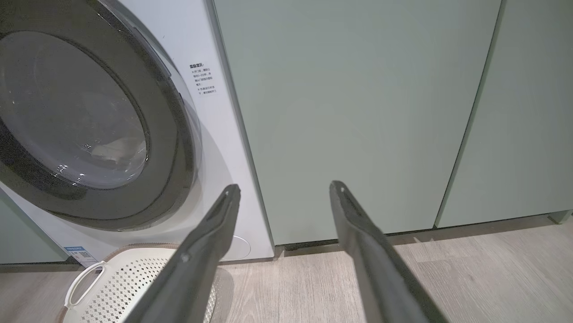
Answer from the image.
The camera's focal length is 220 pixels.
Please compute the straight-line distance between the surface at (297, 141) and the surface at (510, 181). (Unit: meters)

0.524

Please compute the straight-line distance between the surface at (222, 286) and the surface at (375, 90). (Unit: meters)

0.605

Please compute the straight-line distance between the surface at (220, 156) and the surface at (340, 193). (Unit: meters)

0.367

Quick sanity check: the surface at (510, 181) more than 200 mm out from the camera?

yes

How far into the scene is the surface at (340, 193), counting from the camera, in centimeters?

9.7

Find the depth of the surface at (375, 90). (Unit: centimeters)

37.0

